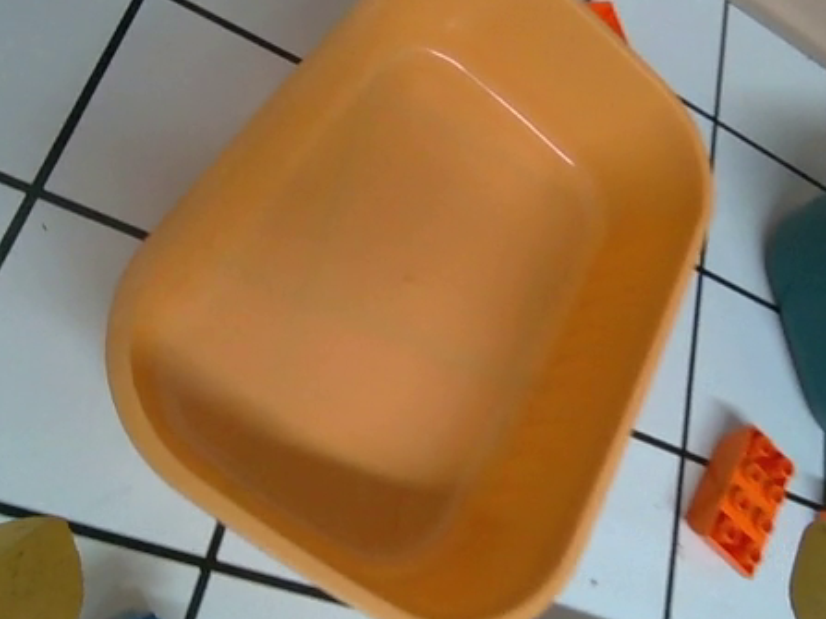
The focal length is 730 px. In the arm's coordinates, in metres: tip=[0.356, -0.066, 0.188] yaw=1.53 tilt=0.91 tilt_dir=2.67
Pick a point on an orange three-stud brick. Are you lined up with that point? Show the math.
Orange three-stud brick: at (738, 497)
Going straight down, the gripper lands at: (181, 546)
Error right in the image ~ 0.233 m
Error up in the image ~ 0.022 m
Image right, in the arm's axes = (cos(yaw), sin(yaw)) = (cos(1.53), sin(1.53)) = (0.041, 0.999)
Image up, in the arm's axes = (-sin(yaw), cos(yaw)) = (-0.999, 0.041)
Move = error right * image right + error up * image up = 0.233 * (0.041, 0.999) + 0.022 * (-0.999, 0.041) = (-0.012, 0.234) m
Goal = tip + move = (0.356, -0.066) + (-0.012, 0.234) = (0.344, 0.168) m
Length of the move = sqrt((-0.012)**2 + 0.234**2) = 0.234 m
Lined up (within 0.02 m)? 0.234 >= 0.02, so no
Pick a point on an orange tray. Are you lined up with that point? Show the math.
Orange tray: at (388, 331)
Going straight down, the gripper lands at: (181, 546)
Error right in the image ~ 0.071 m
Error up in the image ~ 0.083 m
Image right, in the arm's axes = (cos(yaw), sin(yaw)) = (cos(1.53), sin(1.53)) = (0.041, 0.999)
Image up, in the arm's axes = (-sin(yaw), cos(yaw)) = (-0.999, 0.041)
Move = error right * image right + error up * image up = 0.071 * (0.041, 0.999) + 0.083 * (-0.999, 0.041) = (-0.080, 0.074) m
Goal = tip + move = (0.356, -0.066) + (-0.080, 0.074) = (0.276, 0.008) m
Length of the move = sqrt((-0.080)**2 + 0.074**2) = 0.109 m
Lined up (within 0.02 m)? 0.109 >= 0.02, so no
